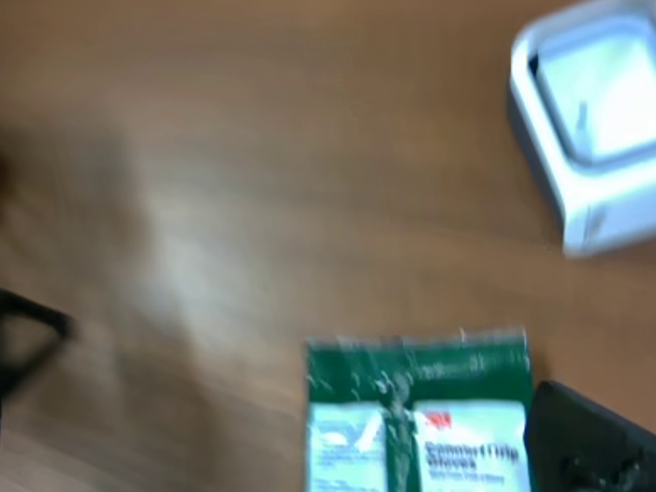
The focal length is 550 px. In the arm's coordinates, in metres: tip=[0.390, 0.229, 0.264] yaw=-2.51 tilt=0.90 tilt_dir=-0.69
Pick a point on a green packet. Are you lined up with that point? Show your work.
Green packet: pixel (420, 403)
Going straight down, the gripper lands at: (395, 444)
Offset right in the image ≈ 0.017 m
Offset up in the image ≈ 0.022 m
Image right, in the arm's axes = (cos(yaw), sin(yaw)) = (cos(-2.51), sin(-2.51)) = (-0.807, -0.590)
Image up, in the arm's axes = (-sin(yaw), cos(yaw)) = (0.590, -0.807)
Move = offset right × image right + offset up × image up = 0.017 × (-0.807, -0.590) + 0.022 × (0.590, -0.807) = (-0.001, -0.028) m
Goal = tip + move = (0.390, 0.229) + (-0.001, -0.028) = (0.389, 0.201) m
Distance to move = √((-0.001)² + (-0.028)²) = 0.028 m
Lined up (within 0.02 m)? 0.028 ≥ 0.02, so no
